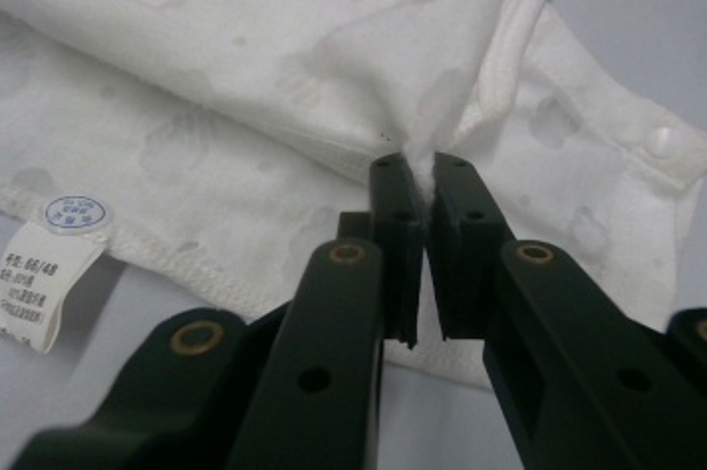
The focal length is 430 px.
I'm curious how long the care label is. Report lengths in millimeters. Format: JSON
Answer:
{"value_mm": 33}
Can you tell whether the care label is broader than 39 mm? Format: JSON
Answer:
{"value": false}
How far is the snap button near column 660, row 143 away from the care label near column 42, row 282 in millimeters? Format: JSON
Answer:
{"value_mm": 171}
